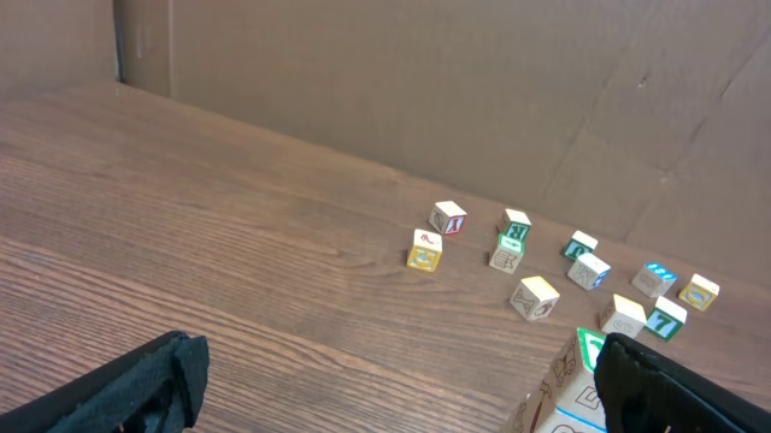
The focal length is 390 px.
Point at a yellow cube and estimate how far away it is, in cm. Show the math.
Location: (700, 292)
Edge pixels: (692, 304), (707, 279)
Span in pixels = √((707 - 692)² + (304 - 279)²) = 29 px
Real span ≈ 3.6 cm
Depth = focal length × real span / span in pixels = 390 × 3.6 / 29 = 48.4 cm
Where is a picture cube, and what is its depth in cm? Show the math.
Location: (448, 215)
Edge pixels: (433, 210), (462, 225)
Span in pixels = √((462 - 433)² + (225 - 210)²) = 33 px
Real span ≈ 4.0 cm
Depth = focal length × real span / span in pixels = 390 × 4.0 / 33 = 47.3 cm
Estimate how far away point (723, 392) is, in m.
0.065
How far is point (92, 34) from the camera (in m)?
0.615
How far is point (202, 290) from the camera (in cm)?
31.4
